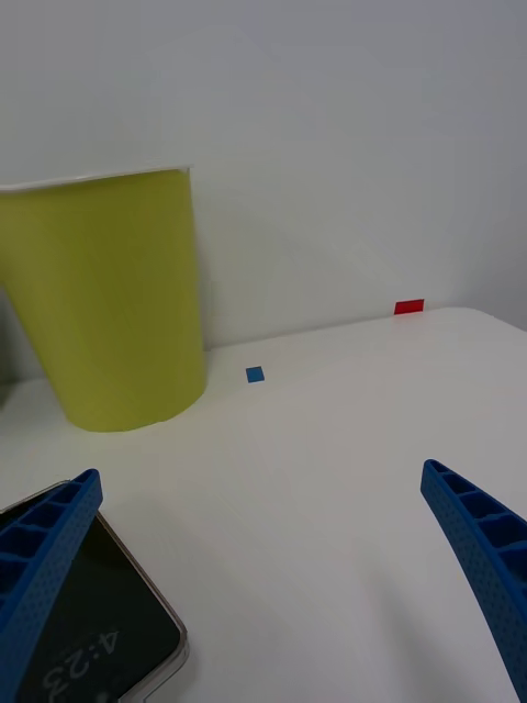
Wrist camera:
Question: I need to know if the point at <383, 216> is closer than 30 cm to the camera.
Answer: no

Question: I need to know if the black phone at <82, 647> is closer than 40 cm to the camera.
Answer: yes

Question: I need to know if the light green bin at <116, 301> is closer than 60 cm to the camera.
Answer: yes

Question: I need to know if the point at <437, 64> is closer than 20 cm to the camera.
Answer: no

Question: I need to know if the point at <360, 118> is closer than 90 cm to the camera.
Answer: yes

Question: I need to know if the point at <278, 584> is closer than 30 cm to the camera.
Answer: yes

